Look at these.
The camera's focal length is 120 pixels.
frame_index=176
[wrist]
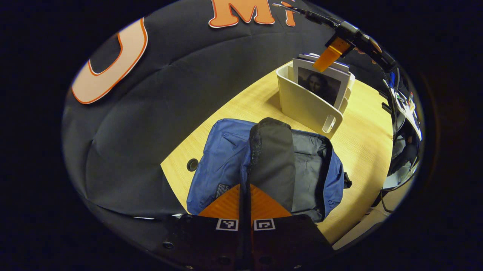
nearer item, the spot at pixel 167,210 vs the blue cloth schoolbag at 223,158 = the blue cloth schoolbag at 223,158
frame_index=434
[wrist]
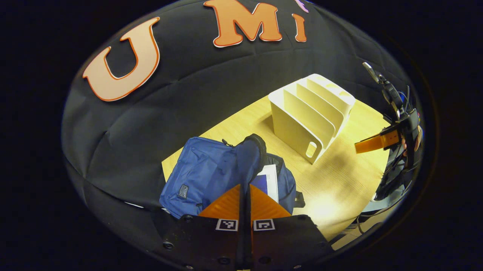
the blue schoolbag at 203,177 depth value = 381 mm
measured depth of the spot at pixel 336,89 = 406 mm
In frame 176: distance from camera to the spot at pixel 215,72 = 372 mm
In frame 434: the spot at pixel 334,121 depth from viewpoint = 357 mm
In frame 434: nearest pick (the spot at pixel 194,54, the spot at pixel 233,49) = the spot at pixel 194,54
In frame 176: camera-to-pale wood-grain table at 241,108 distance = 507 mm
